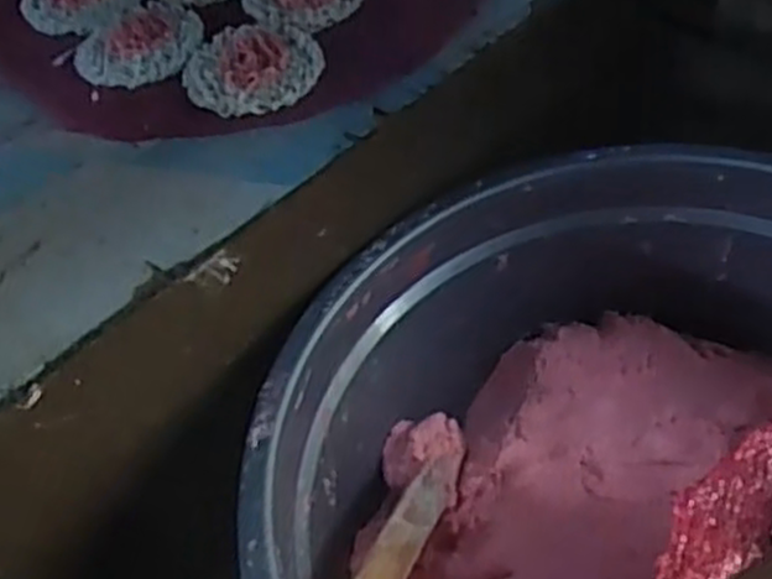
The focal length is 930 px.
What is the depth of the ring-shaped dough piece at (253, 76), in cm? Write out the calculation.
Endpoints: (181, 76), (325, 64)
True span ≈ 8.5 cm
Apparent span = √((325 − 181)² + (76 − 64)²) = 144 px
Distance = focal length × true span / apparent span = 930 × 8.5 / 144 = 54.9 cm
